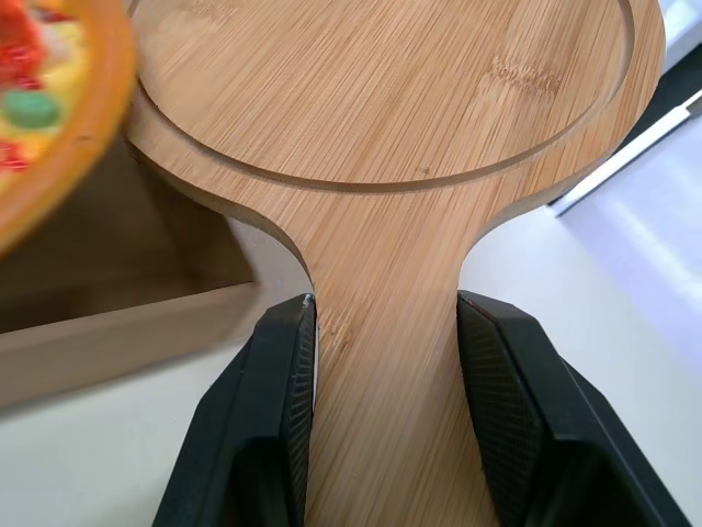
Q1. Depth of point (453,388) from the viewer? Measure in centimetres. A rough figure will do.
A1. approximately 9 centimetres

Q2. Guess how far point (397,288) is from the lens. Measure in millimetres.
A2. approximately 102 millimetres

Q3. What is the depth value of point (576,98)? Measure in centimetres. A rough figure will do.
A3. approximately 14 centimetres

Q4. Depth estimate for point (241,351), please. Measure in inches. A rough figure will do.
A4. approximately 3 inches

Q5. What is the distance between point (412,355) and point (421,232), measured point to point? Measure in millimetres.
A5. approximately 32 millimetres

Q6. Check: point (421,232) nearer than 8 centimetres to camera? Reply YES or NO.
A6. NO

